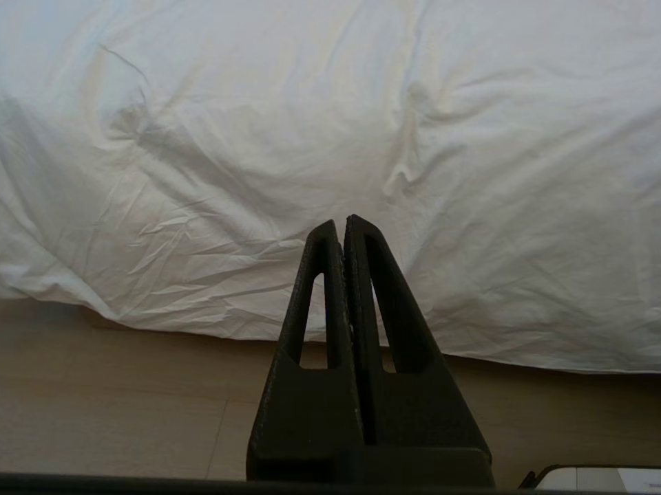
> Find how much deeper the surface at (537, 463) is than the surface at (441, 111) in this image. In centimeters, please.
28.1 cm farther.
> From where this photo was taken, how far away is the surface at (50, 135), in centimeters?
Around 50.0 cm.
> What's the camera depth reading for the surface at (259, 34), in centimeters?
It's roughly 52.1 cm from the lens.
